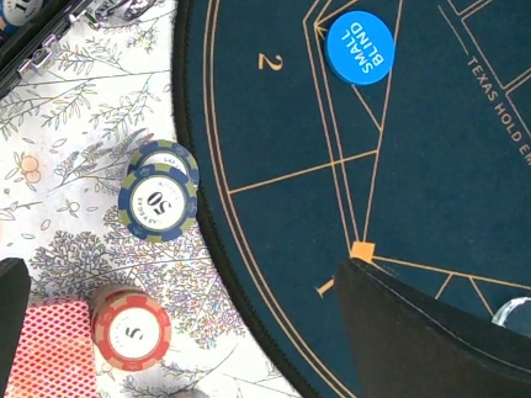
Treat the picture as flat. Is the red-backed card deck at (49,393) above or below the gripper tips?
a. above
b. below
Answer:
b. below
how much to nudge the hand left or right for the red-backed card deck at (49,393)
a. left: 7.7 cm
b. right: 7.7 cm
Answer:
a. left: 7.7 cm
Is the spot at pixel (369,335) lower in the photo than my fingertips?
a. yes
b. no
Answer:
a. yes
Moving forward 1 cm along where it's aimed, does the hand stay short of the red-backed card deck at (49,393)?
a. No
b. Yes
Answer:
b. Yes
